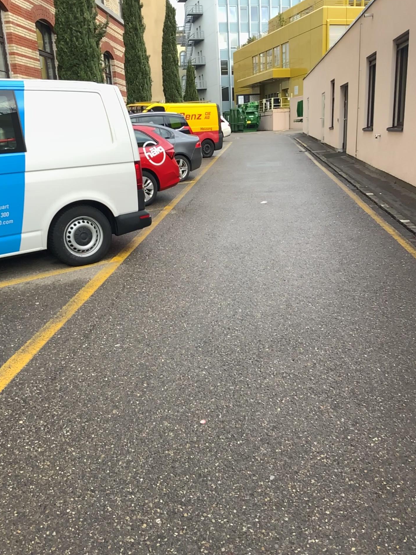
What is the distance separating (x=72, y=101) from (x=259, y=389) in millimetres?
3583

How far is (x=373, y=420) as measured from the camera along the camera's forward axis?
2.42 meters

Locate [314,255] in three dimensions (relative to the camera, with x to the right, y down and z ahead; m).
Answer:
(1.13, -0.23, 4.95)

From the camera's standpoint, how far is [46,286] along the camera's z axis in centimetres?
444

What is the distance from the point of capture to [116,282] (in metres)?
4.47

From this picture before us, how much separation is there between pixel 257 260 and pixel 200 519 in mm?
3245

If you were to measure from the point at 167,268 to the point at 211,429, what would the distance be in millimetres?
2509

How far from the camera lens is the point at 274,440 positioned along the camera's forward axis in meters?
2.29

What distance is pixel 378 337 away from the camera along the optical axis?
3316 millimetres

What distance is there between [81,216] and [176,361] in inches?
95.0

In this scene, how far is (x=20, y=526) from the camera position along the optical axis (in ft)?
6.10

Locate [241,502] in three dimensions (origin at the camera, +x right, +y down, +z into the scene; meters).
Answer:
(0.14, 0.92, 1.93)

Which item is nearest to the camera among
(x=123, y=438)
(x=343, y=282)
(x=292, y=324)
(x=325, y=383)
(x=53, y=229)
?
(x=123, y=438)

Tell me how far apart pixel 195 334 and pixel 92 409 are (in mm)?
1032

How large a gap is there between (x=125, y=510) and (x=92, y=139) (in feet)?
13.0

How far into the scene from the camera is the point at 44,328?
3.57m

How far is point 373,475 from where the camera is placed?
2.06 m

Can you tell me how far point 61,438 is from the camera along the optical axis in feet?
7.68

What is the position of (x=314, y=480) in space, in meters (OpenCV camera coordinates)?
(0.46, 0.87, 2.03)

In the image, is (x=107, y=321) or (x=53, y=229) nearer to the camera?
(x=107, y=321)

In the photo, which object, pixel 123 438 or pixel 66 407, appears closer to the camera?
pixel 123 438

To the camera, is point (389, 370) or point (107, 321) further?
point (107, 321)

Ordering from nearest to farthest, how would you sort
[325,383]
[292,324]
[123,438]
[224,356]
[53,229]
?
1. [123,438]
2. [325,383]
3. [224,356]
4. [292,324]
5. [53,229]
